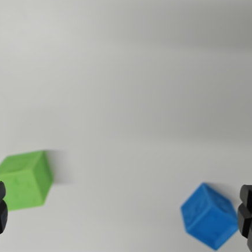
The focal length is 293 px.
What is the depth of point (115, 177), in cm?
43.4
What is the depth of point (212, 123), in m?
0.406
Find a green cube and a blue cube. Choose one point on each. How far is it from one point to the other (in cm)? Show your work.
Green cube: at (24, 178), depth: about 37.4 cm
Blue cube: at (209, 216), depth: about 39.5 cm
Gap in the image plane: about 24.7 cm
Depth gap = 39.5 - 37.4 = 2.1 cm
Straight-line distance = sqrt(gap in the image plane^2 + depth gap^2) = sqrt(24.7^2 + 2.1^2) = 24.8 cm
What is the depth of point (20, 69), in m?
0.383
